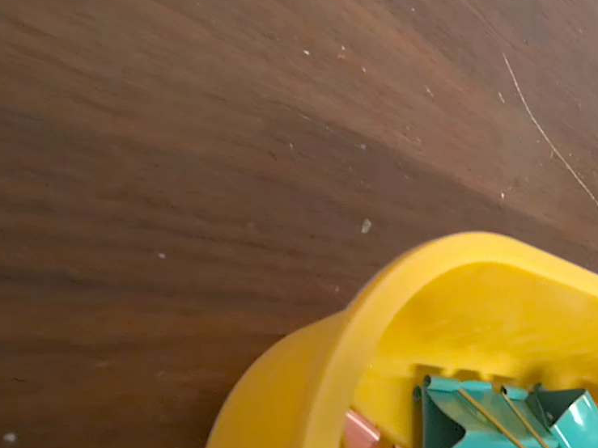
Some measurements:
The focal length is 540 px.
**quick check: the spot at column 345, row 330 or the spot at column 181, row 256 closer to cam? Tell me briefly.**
Going with the spot at column 345, row 330.

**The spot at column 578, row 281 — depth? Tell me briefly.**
I'd say 5.1 in.

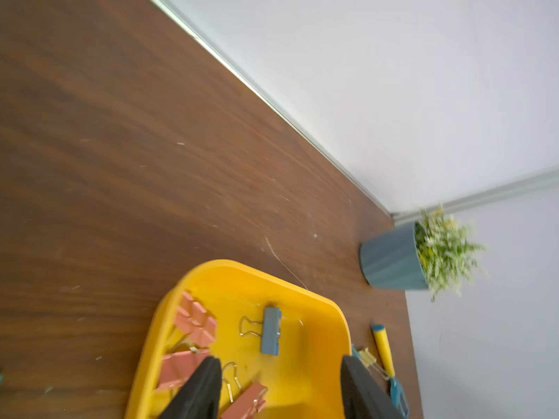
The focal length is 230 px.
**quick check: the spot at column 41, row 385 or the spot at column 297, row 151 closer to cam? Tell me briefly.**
Going with the spot at column 41, row 385.

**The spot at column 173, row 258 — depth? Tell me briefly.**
I'd say 9.4 in.

